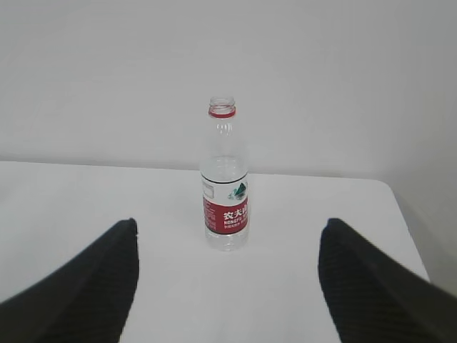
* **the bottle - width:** 5.8 cm
